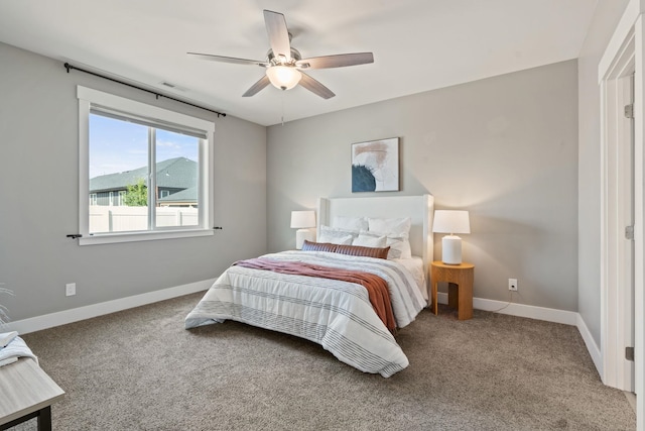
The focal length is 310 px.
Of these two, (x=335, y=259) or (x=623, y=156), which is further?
(x=335, y=259)

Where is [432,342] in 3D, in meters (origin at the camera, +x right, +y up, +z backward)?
(0.96, -1.10, -2.66)

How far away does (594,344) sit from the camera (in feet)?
7.66

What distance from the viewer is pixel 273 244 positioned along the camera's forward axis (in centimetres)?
542

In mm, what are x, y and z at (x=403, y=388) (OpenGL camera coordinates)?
(523, -1112, -1974)

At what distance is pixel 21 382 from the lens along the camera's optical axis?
125 cm

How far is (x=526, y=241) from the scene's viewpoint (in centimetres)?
332

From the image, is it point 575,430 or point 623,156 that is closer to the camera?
point 575,430

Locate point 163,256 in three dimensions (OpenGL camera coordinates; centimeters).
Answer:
(-207, -54, -399)

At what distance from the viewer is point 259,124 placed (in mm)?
5359

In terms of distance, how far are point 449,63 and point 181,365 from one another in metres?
3.68

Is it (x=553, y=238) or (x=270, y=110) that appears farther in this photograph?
(x=270, y=110)

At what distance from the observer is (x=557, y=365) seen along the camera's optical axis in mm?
2258

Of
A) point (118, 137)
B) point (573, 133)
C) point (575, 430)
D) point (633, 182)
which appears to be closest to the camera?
point (575, 430)

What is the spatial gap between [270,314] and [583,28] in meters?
3.60

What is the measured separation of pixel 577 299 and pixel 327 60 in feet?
10.9

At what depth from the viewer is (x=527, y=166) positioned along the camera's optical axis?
3.31 meters

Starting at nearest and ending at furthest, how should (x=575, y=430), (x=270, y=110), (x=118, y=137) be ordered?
(x=575, y=430)
(x=118, y=137)
(x=270, y=110)

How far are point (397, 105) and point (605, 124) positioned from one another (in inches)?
95.3

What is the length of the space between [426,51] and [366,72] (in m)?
0.67

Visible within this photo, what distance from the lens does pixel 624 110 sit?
1952 millimetres

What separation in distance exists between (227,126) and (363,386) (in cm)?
414

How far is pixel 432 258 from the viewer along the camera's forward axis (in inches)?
149
